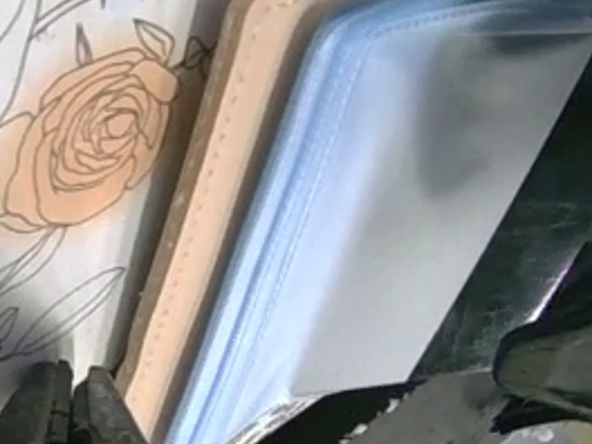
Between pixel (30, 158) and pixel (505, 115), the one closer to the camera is pixel (30, 158).
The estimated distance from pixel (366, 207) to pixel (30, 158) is 78 mm.
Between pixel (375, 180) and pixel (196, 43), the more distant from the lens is pixel (375, 180).
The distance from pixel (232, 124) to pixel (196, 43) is 15 mm.
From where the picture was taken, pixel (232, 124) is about 136 mm away.
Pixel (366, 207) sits 178 mm from the camera.
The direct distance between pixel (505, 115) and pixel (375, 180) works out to 25 mm.
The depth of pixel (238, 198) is 150 mm.
